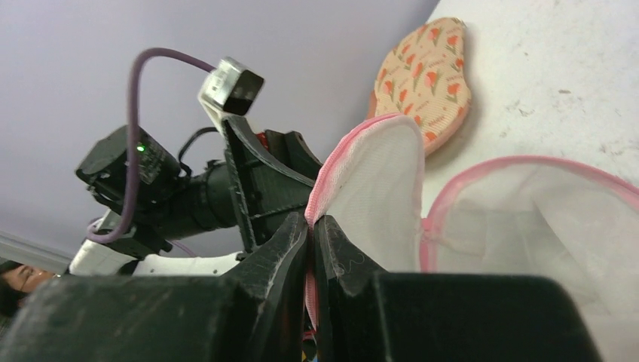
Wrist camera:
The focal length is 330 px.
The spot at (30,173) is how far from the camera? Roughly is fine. 0.60 meters.
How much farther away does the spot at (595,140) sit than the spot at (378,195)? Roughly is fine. 0.11 meters.
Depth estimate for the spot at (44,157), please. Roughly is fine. 0.60 meters.
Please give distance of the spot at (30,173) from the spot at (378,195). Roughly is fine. 0.70 meters.
